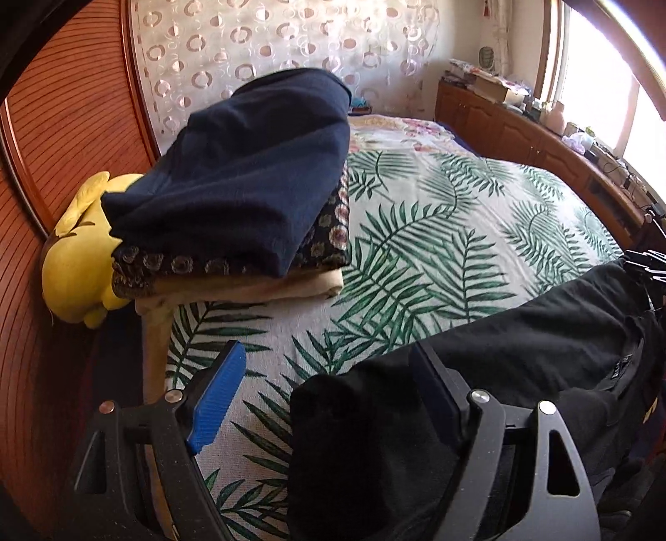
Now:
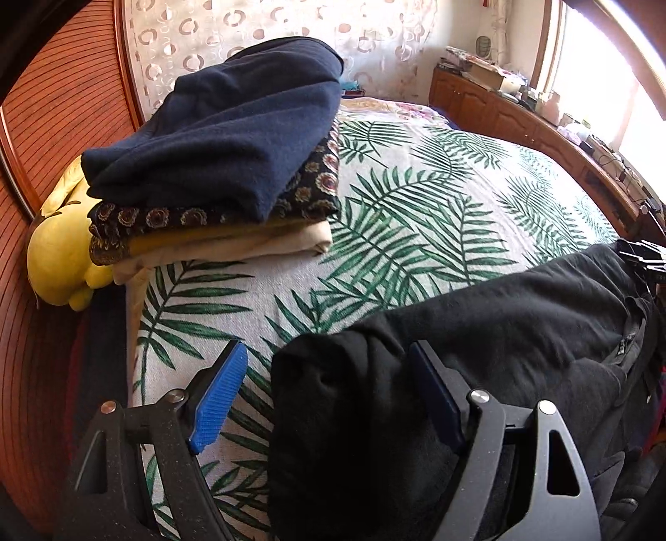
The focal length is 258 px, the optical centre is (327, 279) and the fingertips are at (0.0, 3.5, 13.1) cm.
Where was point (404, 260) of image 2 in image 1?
[409, 300]
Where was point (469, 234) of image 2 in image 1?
[471, 270]
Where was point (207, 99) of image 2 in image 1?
[220, 138]
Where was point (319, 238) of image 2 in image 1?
[332, 284]
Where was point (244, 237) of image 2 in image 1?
[263, 283]
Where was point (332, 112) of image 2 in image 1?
[341, 158]
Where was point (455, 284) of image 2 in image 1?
[455, 321]
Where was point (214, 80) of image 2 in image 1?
[226, 118]
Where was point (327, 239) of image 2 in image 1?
[339, 284]
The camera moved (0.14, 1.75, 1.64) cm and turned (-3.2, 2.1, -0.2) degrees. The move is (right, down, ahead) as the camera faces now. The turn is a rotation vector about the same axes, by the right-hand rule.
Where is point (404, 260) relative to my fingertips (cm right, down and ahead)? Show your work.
Match in image 1: (409, 300)
Lens distortion: small
Corrected for the turn = (409, 300) rotated by (3.2, -2.1, 0.2) degrees = (398, 286)
Shift in y = 286 - 260 = 26 px
Pixels from centre = 286 - 279 = 7 px
Depth = (focal length * move down - pixels from centre * move ahead) / shift = (258 * 1.75 - 7 * 1.64) / 26 = (451.5 - 11.48) / 26 = 440.02 / 26 = 16.9 cm
Right of the camera ≈ 5.2 cm
Down from the camera ≈ -1.3 cm
From the fingertips = (right, down, depth) - fingertips = (5.2, -1.3, 16.9) - (0.0, 3.5, 13.1) = (5.2, -4.8, 3.8) cm
Between the fingers? no
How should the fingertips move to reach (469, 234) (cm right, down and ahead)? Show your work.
Match in image 1: (471, 270)
Lens distortion: too large to triangulate
Depth ≈ 18.0 cm
Right of the camera ≈ 11.3 cm
Down from the camera ≈ -3.6 cm
From the fingertips = (right, down, depth) - fingertips = (11.3, -3.6, 18.0) - (0.0, 3.5, 13.1) = (11.3, -7.1, 4.9) cm
Between the fingers? no
